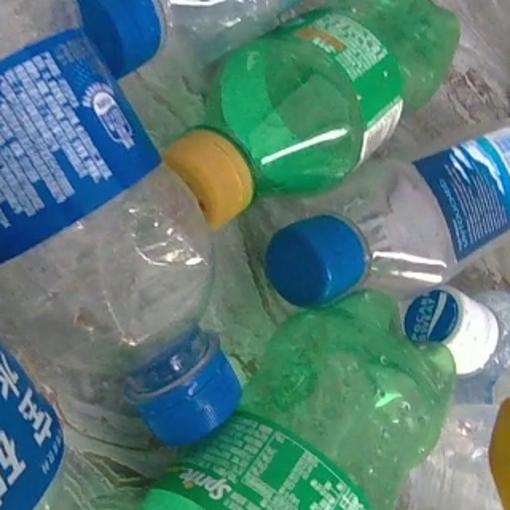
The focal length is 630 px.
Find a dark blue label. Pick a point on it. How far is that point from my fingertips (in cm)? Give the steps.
Where the fingertips would meet: pixel (174, 437), depth ≈ 9.3 cm
Dark blue label: pixel (482, 180), depth ≈ 24.9 cm
Ahead = object depth − fingertip depth = 24.9 − 9.3 = 15.6 cm
Right of the fingertips ≈ 12.6 cm
Down from the fingertips ≈ -4.3 cm
Distance = √(ahead² + right² + down²) = √(15.6² + 12.6² + (-4.3)²) = 20.5 cm
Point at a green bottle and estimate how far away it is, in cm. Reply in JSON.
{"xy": [287, 496], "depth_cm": 15.7}
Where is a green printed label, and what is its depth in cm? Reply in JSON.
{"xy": [255, 475], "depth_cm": 16.0}
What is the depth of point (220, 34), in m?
0.213
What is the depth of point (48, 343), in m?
0.157
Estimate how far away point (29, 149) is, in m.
0.145
